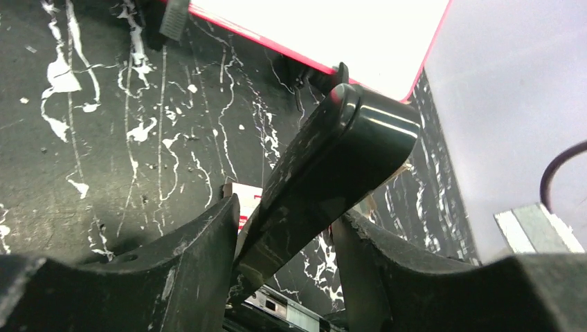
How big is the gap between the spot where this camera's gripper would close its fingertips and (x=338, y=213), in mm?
55

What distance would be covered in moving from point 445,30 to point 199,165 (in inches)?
27.57

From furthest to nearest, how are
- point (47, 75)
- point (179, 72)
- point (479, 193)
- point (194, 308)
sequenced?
1. point (479, 193)
2. point (179, 72)
3. point (47, 75)
4. point (194, 308)

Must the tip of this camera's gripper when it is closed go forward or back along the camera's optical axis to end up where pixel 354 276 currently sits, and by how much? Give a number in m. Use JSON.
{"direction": "back", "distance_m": 0.049}

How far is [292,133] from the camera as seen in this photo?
0.962ft

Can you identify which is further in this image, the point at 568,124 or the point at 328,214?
the point at 568,124

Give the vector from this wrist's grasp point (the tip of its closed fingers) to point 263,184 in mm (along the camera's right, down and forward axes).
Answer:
(-18, -5, 102)

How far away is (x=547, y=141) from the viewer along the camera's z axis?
1.910 feet

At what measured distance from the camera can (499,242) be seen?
66.1 centimetres

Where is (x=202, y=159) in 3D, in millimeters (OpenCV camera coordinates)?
(-62, -7, 215)

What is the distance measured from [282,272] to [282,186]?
0.553 feet

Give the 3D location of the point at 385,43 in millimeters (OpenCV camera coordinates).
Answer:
(102, -130, 310)

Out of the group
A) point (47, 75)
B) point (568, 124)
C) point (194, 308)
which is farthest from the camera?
point (568, 124)

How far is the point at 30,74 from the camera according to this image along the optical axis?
15.4 centimetres

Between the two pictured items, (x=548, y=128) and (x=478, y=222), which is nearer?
(x=548, y=128)

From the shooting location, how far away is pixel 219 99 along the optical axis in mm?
238

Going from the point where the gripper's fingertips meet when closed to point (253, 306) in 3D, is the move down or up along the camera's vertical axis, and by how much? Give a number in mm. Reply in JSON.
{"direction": "down", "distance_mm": 66}

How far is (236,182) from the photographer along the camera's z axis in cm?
23.2

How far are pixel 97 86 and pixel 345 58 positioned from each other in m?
0.205

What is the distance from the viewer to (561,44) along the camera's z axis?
55.0 centimetres

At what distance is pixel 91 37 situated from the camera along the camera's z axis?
0.179 meters

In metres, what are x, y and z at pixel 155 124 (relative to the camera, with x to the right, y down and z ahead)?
(-0.087, -0.029, 0.196)

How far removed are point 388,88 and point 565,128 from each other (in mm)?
468

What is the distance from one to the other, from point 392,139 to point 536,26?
720mm

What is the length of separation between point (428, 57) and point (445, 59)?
3.8 centimetres

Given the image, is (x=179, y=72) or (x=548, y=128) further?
(x=548, y=128)

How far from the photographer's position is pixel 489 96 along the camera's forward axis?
2.085ft
